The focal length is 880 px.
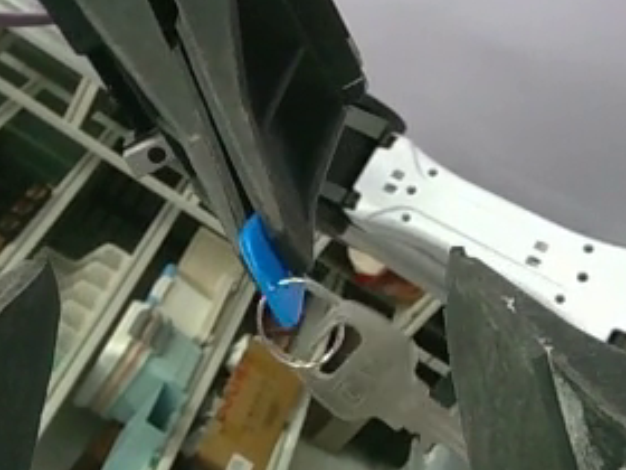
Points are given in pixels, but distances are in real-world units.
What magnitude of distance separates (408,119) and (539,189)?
13.9 cm

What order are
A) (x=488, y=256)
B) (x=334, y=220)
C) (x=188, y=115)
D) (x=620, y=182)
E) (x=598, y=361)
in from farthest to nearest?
(x=620, y=182) → (x=334, y=220) → (x=488, y=256) → (x=188, y=115) → (x=598, y=361)

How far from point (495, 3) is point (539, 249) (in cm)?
27.9

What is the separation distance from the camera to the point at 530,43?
2.430 ft

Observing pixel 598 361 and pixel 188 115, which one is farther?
pixel 188 115

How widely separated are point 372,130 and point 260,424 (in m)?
2.061

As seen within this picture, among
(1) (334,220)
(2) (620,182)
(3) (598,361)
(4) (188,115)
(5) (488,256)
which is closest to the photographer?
(3) (598,361)

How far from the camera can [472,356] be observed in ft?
0.422

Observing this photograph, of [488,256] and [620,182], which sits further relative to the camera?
[620,182]

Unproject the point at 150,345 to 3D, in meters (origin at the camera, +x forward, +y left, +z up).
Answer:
(2.486, 0.456, -0.307)

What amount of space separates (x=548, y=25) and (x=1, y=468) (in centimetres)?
68.6

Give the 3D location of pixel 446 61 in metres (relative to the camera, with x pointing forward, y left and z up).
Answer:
(0.771, -0.117, 0.154)

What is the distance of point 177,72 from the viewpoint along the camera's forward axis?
0.686 ft

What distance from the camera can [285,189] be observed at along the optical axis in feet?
0.675

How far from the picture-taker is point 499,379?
4.41 inches

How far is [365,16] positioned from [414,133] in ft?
0.404

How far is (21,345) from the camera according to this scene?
126 mm

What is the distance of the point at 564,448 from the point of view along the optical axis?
0.088 metres

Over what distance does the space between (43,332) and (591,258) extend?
440mm

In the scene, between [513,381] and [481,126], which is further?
[481,126]

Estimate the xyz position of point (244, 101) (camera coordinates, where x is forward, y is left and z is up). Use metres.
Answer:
(0.203, 0.016, 0.031)

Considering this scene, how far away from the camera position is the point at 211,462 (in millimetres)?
2397

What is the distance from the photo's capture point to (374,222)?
0.571 m
